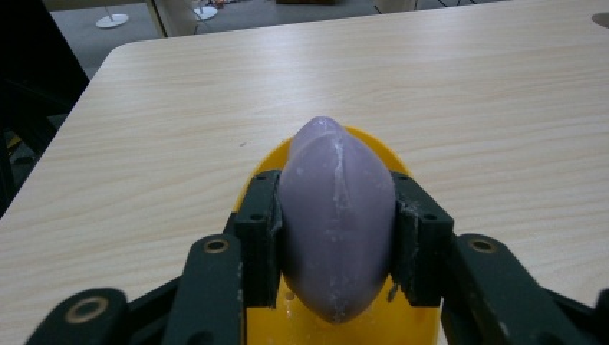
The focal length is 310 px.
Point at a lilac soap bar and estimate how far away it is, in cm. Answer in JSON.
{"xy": [335, 190], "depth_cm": 7.5}
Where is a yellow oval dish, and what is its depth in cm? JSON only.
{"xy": [394, 324], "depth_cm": 14.0}
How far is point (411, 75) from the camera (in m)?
0.29
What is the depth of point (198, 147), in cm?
23.4
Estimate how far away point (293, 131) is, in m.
0.24
